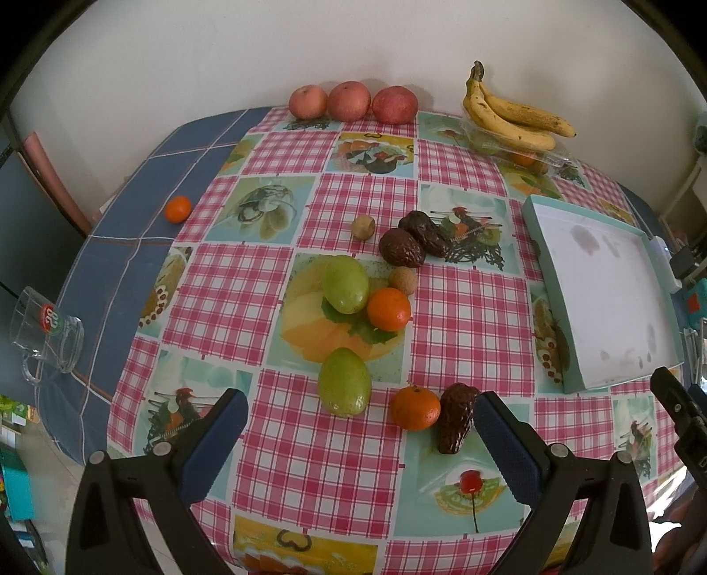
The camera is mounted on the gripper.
- Rotate the picture so its right edge becomes the top. Is the green fruit near (344, 378) now above or below the wrinkled dark brown date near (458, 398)?
- below
- If this image loads line by line from the top down, which of the small tan round fruit near (401, 278) or the green fruit near (344, 378) appears on screen first?
- the small tan round fruit
- Tap the green fruit near (344, 378) on its side nearest the wrinkled dark brown date. Does it scoot right or left as the camera sees it?
- left
